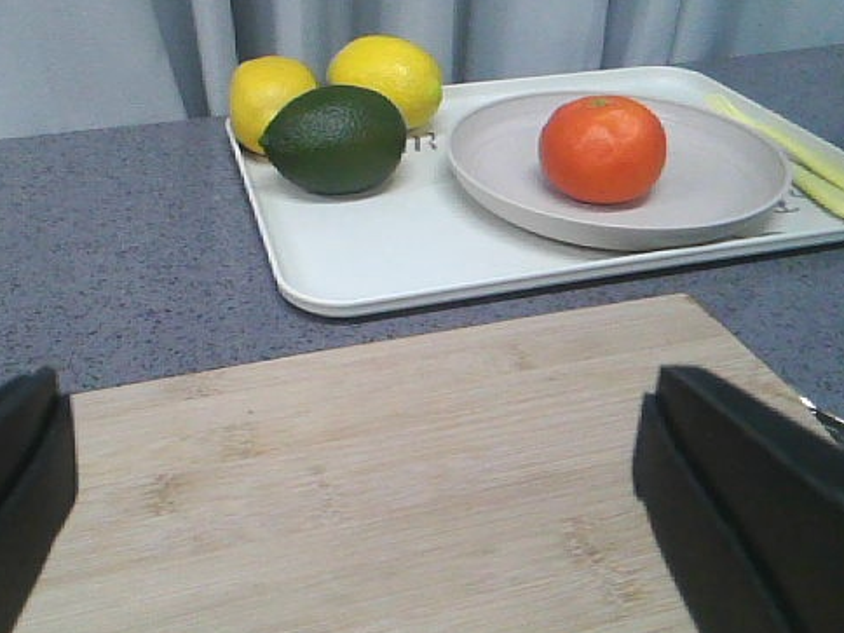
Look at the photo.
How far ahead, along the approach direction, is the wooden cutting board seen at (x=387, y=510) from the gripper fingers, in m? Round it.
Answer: It's 0.14 m.
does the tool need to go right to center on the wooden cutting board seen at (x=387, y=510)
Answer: Yep.
